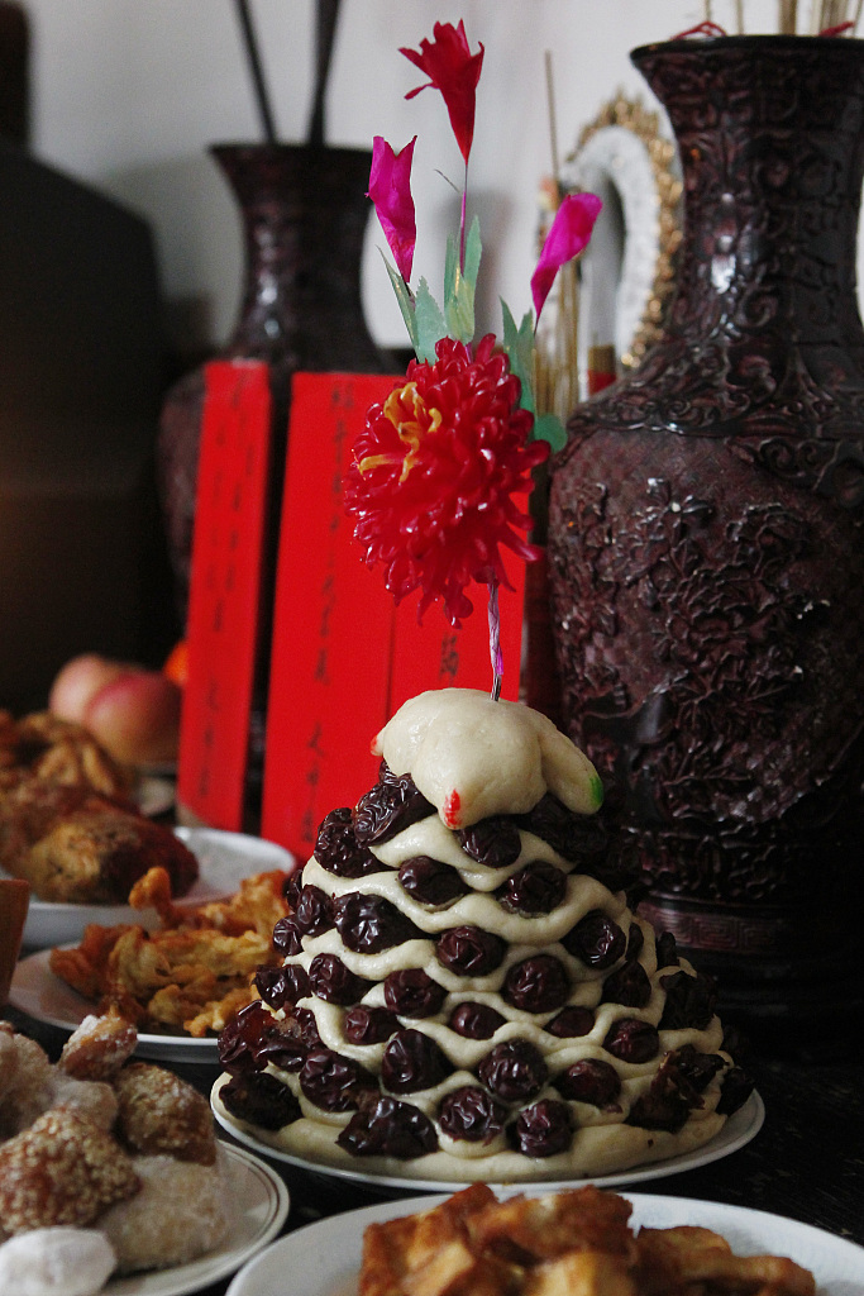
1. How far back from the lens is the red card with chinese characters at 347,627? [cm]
103.8 centimetres
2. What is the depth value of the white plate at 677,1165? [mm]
777 millimetres
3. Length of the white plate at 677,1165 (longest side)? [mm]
186 millimetres
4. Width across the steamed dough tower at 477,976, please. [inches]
6.7 inches
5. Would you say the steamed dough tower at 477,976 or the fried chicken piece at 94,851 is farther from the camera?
the fried chicken piece
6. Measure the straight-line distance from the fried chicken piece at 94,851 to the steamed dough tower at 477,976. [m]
0.303 metres
